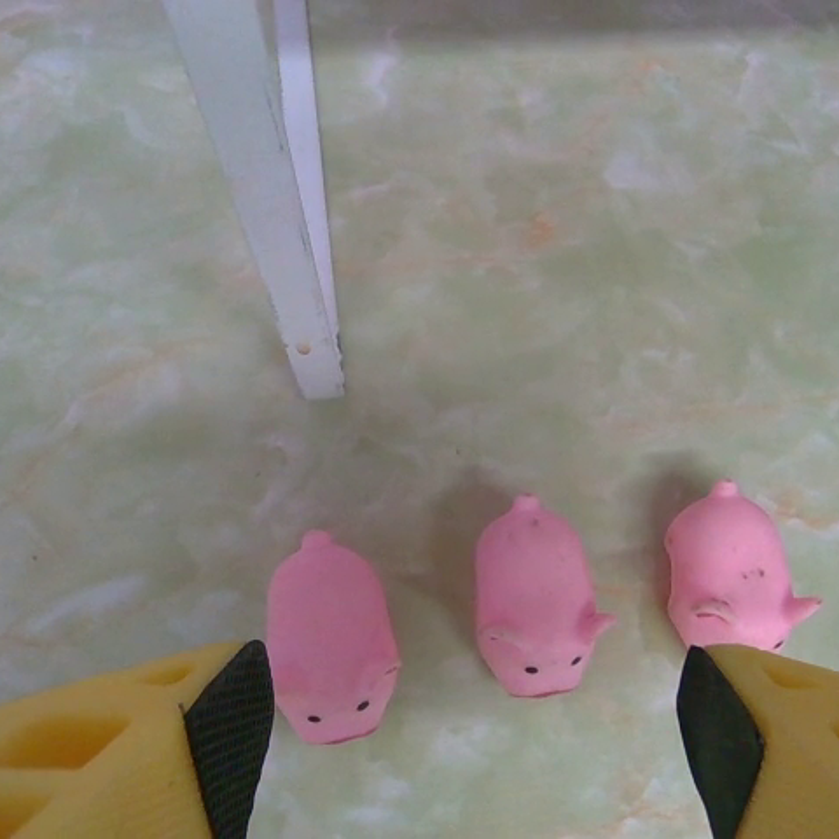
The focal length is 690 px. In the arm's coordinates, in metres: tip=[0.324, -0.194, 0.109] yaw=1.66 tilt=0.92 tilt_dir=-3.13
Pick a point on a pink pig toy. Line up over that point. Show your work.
Pink pig toy: at (332, 645)
Going straight down, the gripper lands at: (439, 671)
Error right in the image ≈ -0.027 m
Error up in the image ≈ 0.003 m
Image right, in the arm's axes = (cos(yaw), sin(yaw)) = (cos(1.66), sin(1.66)) = (-0.089, 0.996)
Image up, in the arm's axes = (-sin(yaw), cos(yaw)) = (-0.996, -0.089)
Move = error right * image right + error up * image up = -0.027 * (-0.089, 0.996) + 0.003 * (-0.996, -0.089) = (-0.001, -0.027) m
Goal = tip + move = (0.324, -0.194) + (-0.001, -0.027) = (0.323, -0.221) m
Distance to move = sqrt((-0.001)^2 + (-0.027)^2) = 0.027 m
Lined up before moving (within 0.02 m)? 0.027 >= 0.02, so no
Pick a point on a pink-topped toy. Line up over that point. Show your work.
Pink-topped toy: at (733, 584)
Going straight down, the gripper lands at: (439, 671)
Error right in the image ≈ 0.071 m
Error up in the image ≈ 0.021 m
Image right, in the arm's axes = (cos(yaw), sin(yaw)) = (cos(1.66), sin(1.66)) = (-0.089, 0.996)
Image up, in the arm's axes = (-sin(yaw), cos(yaw)) = (-0.996, -0.089)
Move = error right * image right + error up * image up = 0.071 * (-0.089, 0.996) + 0.021 * (-0.996, -0.089) = (-0.027, 0.069) m
Goal = tip + move = (0.324, -0.194) + (-0.027, 0.069) = (0.297, -0.125) m
Distance to move = sqrt((-0.027)^2 + 0.069^2) = 0.074 m
Lined up before moving (within 0.02 m)? 0.074 >= 0.02, so no
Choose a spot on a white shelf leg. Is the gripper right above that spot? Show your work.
White shelf leg: at (222, 35)
Going straight down, the gripper lands at: (439, 671)
Error right in the image ≈ -0.040 m
Error up in the image ≈ 0.074 m
Image right, in the arm's axes = (cos(yaw), sin(yaw)) = (cos(1.66), sin(1.66)) = (-0.089, 0.996)
Image up, in the arm's axes = (-sin(yaw), cos(yaw)) = (-0.996, -0.089)
Move = error right * image right + error up * image up = -0.040 * (-0.089, 0.996) + 0.074 * (-0.996, -0.089) = (-0.070, -0.046) m
Goal = tip + move = (0.324, -0.194) + (-0.070, -0.046) = (0.254, -0.240) m
Distance to move = sqrt((-0.070)^2 + (-0.046)^2) = 0.084 m
Lined up (within 0.02 m)? 0.084 >= 0.02, so no
